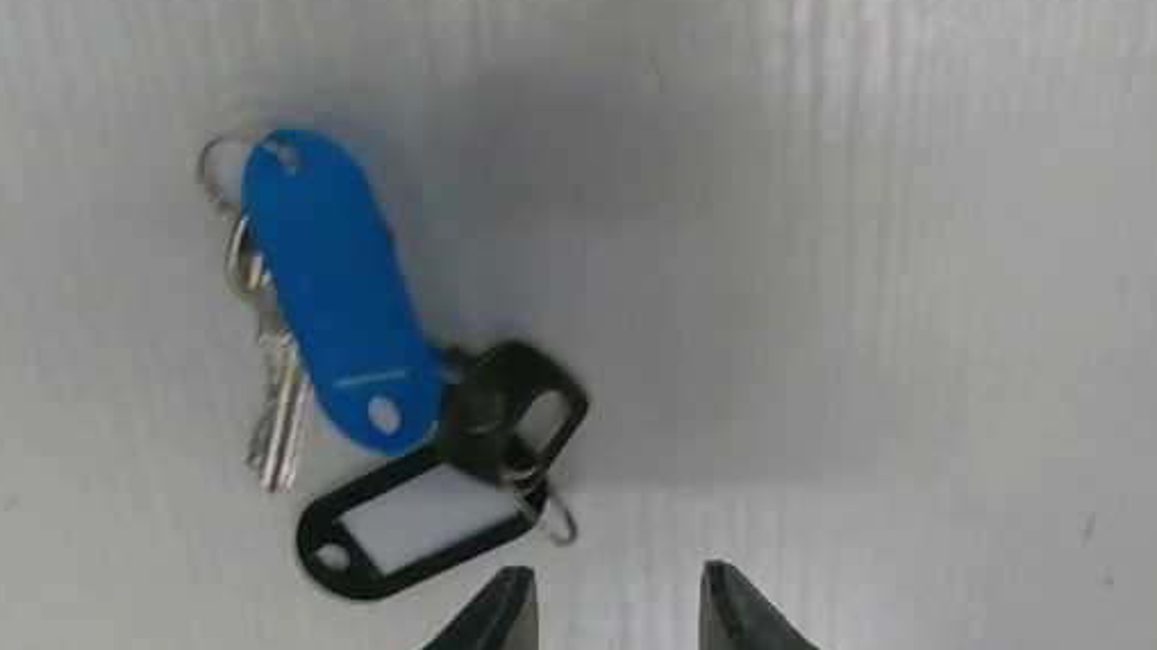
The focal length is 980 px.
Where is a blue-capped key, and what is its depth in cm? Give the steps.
Location: (319, 223)
Edge pixels: (280, 130), (407, 449)
Span in pixels = √((407 − 280)² + (449 − 130)²) = 343 px
True span ≈ 4.8 cm
Depth = focal length × true span ÷ span in pixels = 980 × 4.8 ÷ 343 = 13.7 cm
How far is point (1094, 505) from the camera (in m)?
0.170
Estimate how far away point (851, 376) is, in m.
0.159
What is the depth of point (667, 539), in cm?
17.4
